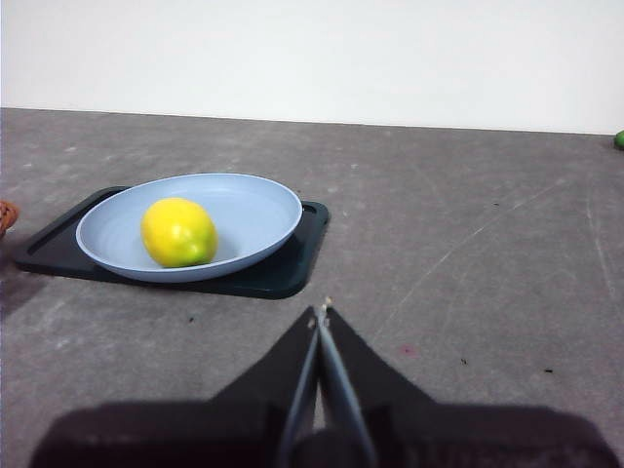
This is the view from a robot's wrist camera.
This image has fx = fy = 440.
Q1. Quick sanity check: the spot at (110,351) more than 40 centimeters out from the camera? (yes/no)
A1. no

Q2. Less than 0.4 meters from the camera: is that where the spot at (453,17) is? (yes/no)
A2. no

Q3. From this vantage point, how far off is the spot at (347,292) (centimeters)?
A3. 36.0 centimeters from the camera.

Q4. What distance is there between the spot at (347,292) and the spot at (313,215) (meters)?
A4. That's roughly 0.128 meters.

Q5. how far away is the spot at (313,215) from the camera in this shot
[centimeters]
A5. Its depth is about 46.5 centimeters.

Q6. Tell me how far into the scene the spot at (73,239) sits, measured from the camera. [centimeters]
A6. The depth is 42.7 centimeters.

